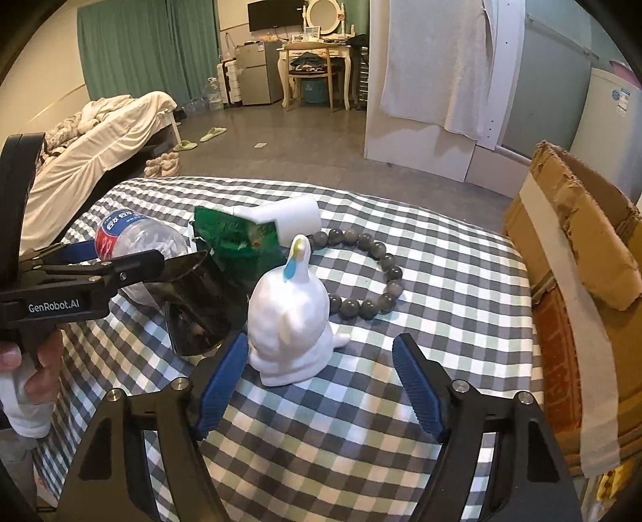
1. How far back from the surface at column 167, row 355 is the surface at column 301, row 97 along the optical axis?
about 85.0 inches
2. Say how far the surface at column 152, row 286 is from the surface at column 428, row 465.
about 7.4 inches
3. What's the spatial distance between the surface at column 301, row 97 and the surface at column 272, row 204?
about 111.8 inches
